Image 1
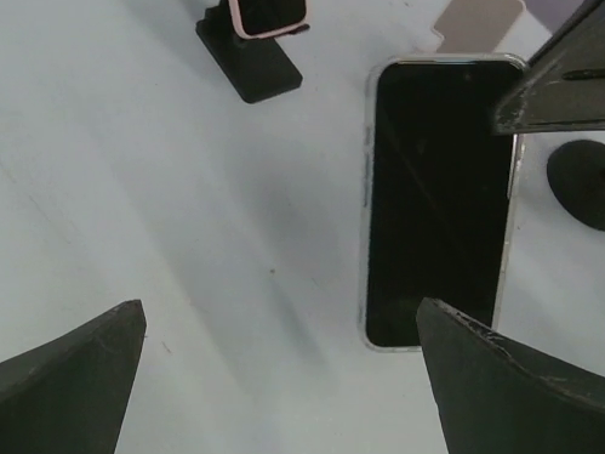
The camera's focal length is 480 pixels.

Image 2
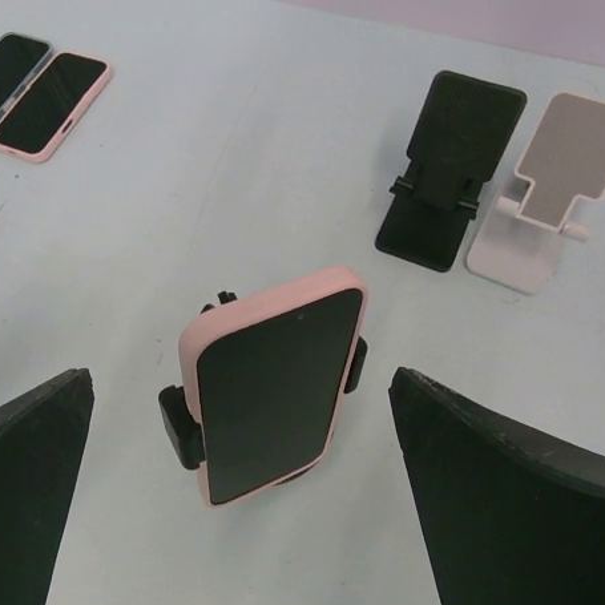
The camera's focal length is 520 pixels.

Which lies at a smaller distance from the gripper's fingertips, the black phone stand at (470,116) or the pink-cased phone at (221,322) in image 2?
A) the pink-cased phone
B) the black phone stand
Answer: A
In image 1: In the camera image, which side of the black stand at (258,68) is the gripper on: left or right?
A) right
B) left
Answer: A
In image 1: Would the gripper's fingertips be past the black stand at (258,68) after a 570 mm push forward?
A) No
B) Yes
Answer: B
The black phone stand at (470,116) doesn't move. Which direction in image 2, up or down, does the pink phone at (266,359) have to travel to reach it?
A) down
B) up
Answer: B
